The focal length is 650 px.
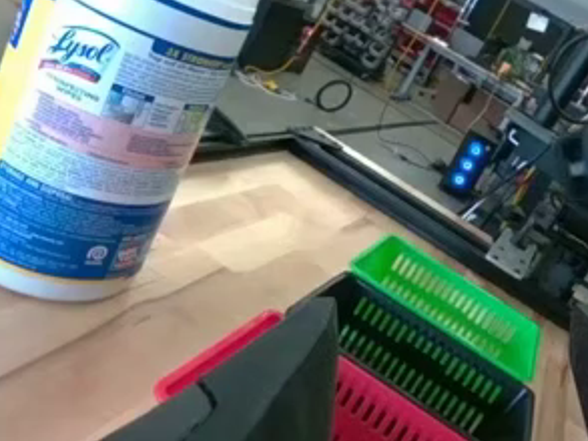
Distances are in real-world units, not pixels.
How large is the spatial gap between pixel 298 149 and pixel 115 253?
38.4 centimetres

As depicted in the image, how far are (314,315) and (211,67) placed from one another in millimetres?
243

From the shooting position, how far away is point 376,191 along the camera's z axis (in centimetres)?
68.6

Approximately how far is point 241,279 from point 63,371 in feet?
0.491

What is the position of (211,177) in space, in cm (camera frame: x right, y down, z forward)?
(-6.6, -3.6, 55.7)

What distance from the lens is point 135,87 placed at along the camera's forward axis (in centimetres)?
30.8

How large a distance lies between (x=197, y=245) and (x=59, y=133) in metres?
0.157

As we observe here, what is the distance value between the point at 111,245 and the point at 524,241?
489mm

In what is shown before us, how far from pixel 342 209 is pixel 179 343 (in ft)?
0.989

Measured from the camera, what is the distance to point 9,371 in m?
0.298

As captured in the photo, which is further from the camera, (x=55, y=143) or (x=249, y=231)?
(x=249, y=231)

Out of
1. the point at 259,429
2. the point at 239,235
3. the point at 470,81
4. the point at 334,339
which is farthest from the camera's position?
the point at 470,81

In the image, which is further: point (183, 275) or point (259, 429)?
point (183, 275)

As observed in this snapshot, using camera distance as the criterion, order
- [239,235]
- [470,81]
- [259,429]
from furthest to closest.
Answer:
[470,81]
[239,235]
[259,429]

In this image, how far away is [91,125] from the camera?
313 millimetres

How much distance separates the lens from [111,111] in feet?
1.020

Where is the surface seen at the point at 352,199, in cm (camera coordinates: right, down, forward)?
(6.0, -2.1, 65.5)

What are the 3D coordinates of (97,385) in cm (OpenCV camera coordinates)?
(-8.6, 7.4, 30.8)

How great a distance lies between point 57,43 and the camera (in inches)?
11.87

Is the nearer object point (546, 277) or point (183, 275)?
point (183, 275)

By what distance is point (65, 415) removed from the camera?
11.36 inches

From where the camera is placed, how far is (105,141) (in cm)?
31.7

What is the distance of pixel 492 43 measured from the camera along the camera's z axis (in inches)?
167.95
